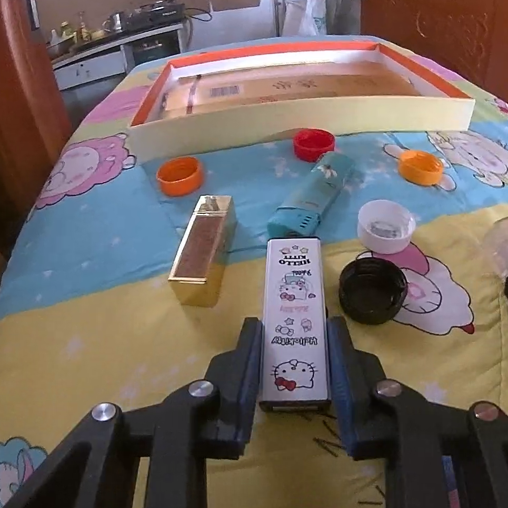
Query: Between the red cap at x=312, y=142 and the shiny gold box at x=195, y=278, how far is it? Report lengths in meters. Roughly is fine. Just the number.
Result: 0.14
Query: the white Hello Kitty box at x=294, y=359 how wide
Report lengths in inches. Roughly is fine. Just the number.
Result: 1
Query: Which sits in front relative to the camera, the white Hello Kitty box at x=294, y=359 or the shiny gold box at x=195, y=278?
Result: white Hello Kitty box
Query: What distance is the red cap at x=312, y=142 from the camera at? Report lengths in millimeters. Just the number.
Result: 229
